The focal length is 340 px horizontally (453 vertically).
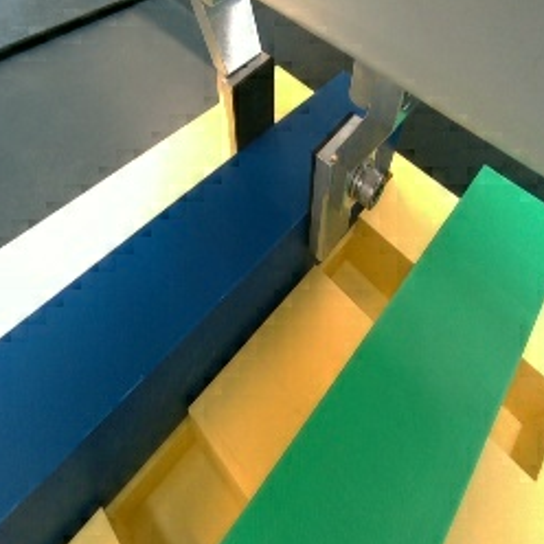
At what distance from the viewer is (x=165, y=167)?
17.2cm

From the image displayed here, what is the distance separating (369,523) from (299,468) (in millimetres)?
19

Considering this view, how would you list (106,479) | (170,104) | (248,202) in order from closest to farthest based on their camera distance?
(106,479), (248,202), (170,104)

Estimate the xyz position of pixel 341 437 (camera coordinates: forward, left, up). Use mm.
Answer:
(90, -18, -33)

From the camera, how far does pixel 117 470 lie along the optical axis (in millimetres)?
102

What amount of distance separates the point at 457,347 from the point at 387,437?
33 mm

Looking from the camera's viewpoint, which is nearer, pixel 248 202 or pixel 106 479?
pixel 106 479

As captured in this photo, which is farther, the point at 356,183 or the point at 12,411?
the point at 356,183

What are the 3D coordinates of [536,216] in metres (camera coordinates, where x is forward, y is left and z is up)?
(0.133, -0.103, 0.016)

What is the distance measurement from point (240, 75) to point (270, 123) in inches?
0.98

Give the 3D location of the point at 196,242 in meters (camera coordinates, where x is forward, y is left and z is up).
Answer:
(0.115, 0.025, 0.008)

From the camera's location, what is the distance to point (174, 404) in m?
0.111

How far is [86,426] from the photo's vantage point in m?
0.084

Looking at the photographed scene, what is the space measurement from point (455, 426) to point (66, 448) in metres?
0.100

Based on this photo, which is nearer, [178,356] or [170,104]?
[178,356]

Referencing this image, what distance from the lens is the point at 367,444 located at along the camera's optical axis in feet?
0.294

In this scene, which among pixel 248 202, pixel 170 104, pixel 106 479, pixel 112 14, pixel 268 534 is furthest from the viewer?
pixel 112 14

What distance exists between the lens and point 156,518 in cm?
12.0

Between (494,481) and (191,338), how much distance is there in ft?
0.343

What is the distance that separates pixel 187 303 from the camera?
0.337 ft

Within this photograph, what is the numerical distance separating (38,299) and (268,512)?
0.364 feet

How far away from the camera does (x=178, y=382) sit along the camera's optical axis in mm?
107

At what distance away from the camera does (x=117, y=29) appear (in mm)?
341
